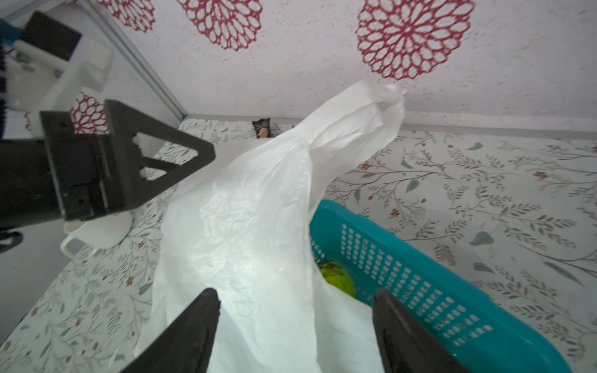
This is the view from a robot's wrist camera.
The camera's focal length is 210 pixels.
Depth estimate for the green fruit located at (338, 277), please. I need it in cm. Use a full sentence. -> From the viewpoint of this photo, the green fruit located at (338, 277) is 27.3 centimetres away.
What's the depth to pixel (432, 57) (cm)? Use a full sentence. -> Measured from the camera, pixel (432, 57) is 37.9 centimetres away.
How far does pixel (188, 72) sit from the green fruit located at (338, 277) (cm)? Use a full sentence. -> Pixel (188, 72) lies at a distance from the green fruit located at (338, 277) of about 68.1 centimetres.
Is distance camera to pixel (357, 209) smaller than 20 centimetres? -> no
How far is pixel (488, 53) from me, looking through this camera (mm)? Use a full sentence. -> Pixel (488, 53) appears at a camera distance of 345 millimetres.
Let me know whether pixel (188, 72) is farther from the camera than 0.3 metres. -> yes
